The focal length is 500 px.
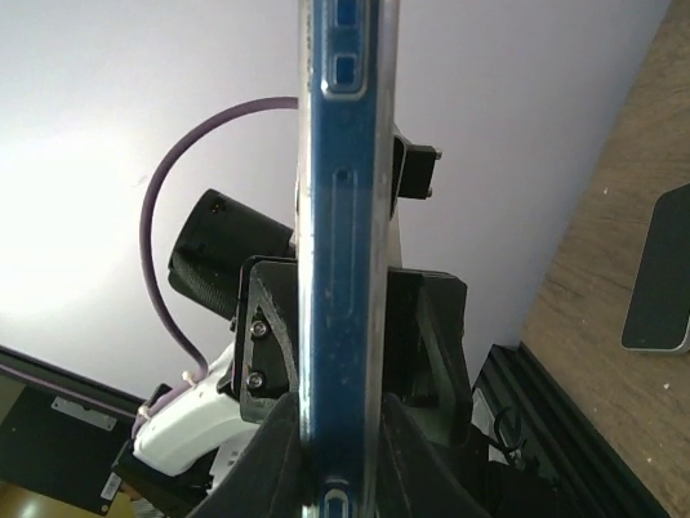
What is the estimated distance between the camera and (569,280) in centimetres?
58.2

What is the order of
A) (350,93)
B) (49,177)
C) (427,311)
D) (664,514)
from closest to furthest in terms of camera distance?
(350,93) < (427,311) < (664,514) < (49,177)

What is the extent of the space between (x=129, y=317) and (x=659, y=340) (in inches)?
26.07

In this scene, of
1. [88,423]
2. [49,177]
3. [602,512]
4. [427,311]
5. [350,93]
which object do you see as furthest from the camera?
[88,423]

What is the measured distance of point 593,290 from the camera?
0.523 m

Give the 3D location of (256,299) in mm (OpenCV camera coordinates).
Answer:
(-35, 16, 197)

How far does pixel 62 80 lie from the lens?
647 mm

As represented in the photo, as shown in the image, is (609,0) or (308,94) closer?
(308,94)

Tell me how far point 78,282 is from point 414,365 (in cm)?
67.2

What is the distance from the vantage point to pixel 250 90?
2.109 feet

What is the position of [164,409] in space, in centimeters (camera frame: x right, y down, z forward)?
(-16.3, 13.5, 45.2)

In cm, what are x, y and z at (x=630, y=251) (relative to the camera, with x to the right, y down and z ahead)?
(27.2, -0.7, 48.5)

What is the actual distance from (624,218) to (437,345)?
433mm

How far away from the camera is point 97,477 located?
0.871m

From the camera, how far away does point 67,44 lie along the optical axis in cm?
63.4

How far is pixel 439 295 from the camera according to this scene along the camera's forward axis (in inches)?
7.78

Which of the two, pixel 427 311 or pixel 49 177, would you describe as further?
pixel 49 177

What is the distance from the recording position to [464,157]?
68.3 cm

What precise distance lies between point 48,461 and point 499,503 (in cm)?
78.1

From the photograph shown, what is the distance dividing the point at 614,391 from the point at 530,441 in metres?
0.121

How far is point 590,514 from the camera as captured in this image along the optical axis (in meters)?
0.407

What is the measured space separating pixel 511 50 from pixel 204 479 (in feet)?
2.047

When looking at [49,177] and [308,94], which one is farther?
[49,177]
